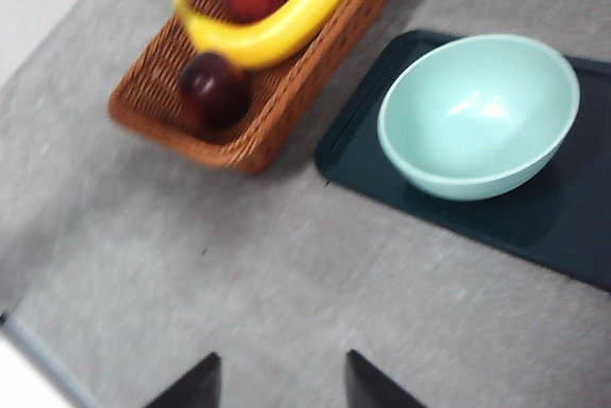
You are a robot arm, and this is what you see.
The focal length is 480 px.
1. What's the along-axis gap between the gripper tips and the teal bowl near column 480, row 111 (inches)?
10.7 in
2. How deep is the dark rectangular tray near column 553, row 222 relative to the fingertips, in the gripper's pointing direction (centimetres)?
19.7 cm
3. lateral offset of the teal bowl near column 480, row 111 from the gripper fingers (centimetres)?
15.0 cm to the right
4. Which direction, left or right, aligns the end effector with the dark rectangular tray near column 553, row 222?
Right
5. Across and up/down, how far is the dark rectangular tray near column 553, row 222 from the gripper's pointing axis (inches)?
7.0 in to the right, 0.9 in down
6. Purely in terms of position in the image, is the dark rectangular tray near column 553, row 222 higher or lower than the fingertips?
Higher
